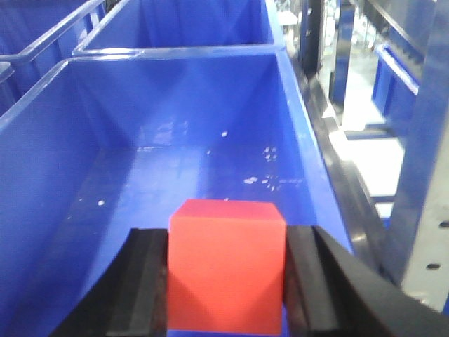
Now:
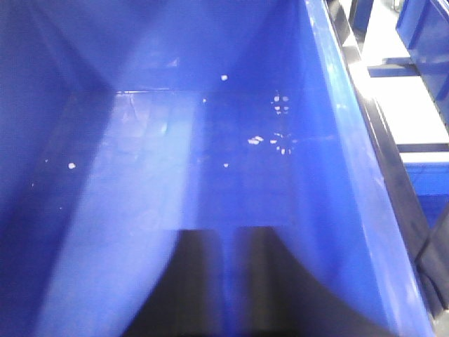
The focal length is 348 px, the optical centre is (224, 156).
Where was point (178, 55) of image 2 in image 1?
[188, 116]
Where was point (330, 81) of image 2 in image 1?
[295, 121]
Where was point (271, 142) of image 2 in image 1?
[262, 182]
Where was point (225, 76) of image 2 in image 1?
[225, 133]
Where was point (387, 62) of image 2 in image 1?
[366, 128]
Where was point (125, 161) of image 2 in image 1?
[144, 199]
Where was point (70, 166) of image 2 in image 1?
[99, 203]
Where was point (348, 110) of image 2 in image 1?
[306, 137]
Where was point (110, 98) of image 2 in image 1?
[132, 152]
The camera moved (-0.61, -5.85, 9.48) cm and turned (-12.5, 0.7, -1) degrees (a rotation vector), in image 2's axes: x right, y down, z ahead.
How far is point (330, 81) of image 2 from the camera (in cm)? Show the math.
In image 1: (295, 121)
Lens distortion: small
Without the rotation = (295, 121) rotated by (12.5, -0.7, 1) degrees = (295, 43)
Disparity in y = 43 - 81 = -38 px
Pixels from centre = 43 - 156 = -113 px
Depth = (focal length * move down - pixels from centre * move ahead) / disparity = (348 * (-5.85) - (-113) * 9.48) / (-38) = (-2035.8 - (-1071.24)) / (-38) = -964.56 / (-38) = 25.4 cm
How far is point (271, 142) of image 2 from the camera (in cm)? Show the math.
In image 1: (262, 182)
Lens distortion: small
Without the rotation = (262, 182) rotated by (12.5, -0.7, 1) degrees = (258, 106)
Disparity in y = 106 - 142 = -36 px
Pixels from centre = 106 - 156 = -50 px
Depth = (focal length * move down - pixels from centre * move ahead) / disparity = (348 * (-5.85) - (-50) * 9.48) / (-36) = (-2035.8 - (-474)) / (-36) = -1561.8 / (-36) = 43.4 cm
